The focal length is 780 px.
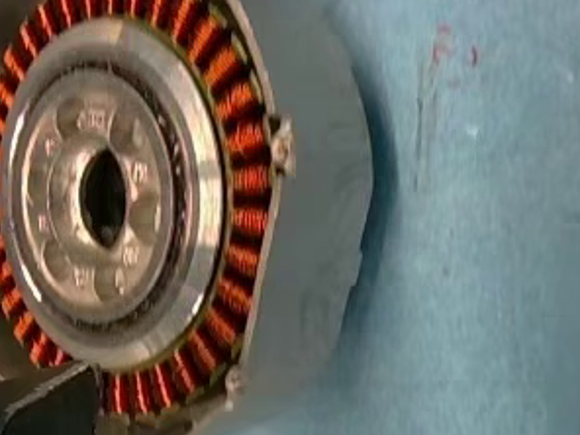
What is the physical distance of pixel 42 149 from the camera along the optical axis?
0.474 feet

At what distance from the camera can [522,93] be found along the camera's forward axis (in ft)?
0.390

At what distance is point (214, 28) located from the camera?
0.121m

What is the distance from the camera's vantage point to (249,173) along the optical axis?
11.7 cm

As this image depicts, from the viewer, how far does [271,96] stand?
0.346ft

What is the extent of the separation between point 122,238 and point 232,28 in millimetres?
39

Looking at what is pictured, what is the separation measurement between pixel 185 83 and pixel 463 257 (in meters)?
0.052

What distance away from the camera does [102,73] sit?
0.439 feet

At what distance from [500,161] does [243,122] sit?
0.131ft

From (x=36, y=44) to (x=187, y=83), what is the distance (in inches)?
1.65

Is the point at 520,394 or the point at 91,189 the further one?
the point at 91,189

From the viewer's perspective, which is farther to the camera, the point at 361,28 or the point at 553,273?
the point at 361,28

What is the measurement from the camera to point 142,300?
0.130 metres

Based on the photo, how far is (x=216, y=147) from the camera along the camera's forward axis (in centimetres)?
12.1

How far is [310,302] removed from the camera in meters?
0.117

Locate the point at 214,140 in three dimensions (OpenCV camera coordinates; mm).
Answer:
(-11, -11, 121)

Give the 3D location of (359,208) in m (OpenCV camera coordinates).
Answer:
(0.011, -0.001, 0.121)

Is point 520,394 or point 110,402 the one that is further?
point 110,402

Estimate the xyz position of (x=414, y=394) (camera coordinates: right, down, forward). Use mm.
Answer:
(21, 30, 128)

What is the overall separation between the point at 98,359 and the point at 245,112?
53 mm
